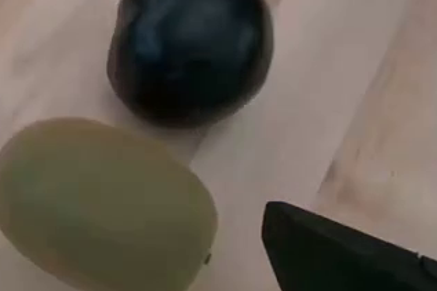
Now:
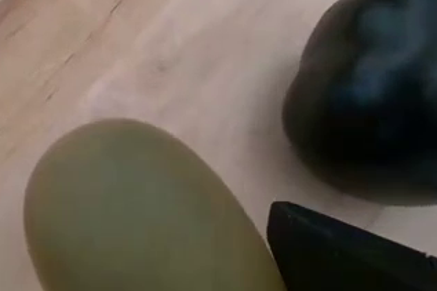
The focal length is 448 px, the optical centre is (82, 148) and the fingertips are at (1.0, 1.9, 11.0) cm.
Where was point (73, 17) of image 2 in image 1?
out of view
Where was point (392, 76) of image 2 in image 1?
[156, 30]
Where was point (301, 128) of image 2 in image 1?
[119, 81]
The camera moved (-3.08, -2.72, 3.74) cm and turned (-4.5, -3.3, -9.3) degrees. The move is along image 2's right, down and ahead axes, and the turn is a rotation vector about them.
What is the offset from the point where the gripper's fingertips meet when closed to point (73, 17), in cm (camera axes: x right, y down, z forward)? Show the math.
In image 1: out of view, so can't triangulate
Depth by eye ≈ 15.4 cm
Right of the camera = (x − centre x) × depth ÷ focal length = (73 − 82) × 15.4 ÷ 448 = -0.3 cm
Down from the camera = (y − centre y) × depth ÷ focal length = (17 − 148) × 15.4 ÷ 448 = -4.5 cm
Offset = (right, down, depth) − fingertips = (-0.3, -4.5, 15.4) − (1.0, 1.9, 11.0) = (-1.3, -6.4, 4.4) cm
Between the fingers? no
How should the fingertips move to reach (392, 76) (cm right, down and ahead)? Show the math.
In image 1: (156, 30)
Lens distortion: small
With the camera's turn undone = (156, 30) rotated by (4.5, 3.3, 9.3) degrees = (207, 6)
Shift in x = 207 − 392 = -185 px
Pixels from centre = 207 − 82 = 125 px
Depth = (focal length × move right − pixels from centre × move ahead) ÷ shift = (448 × (-3.08) − 125 × 3.74) ÷ (-185) = (-1379.84 − 467.5) ÷ (-185) = -1847.34 ÷ (-185) = 10.0 cm
Right of the camera = (x − centre x) × depth ÷ focal length = (392 − 82) × 10.0 ÷ 448 = 6.9 cm
Down from the camera = (y − centre y) × depth ÷ focal length = (76 − 148) × 10.0 ÷ 448 = -1.6 cm
Offset = (right, down, depth) − fingertips = (6.9, -1.6, 10.0) − (1.0, 1.9, 11.0) = (5.9, -3.5, -1.0) cm
Between the fingers? no
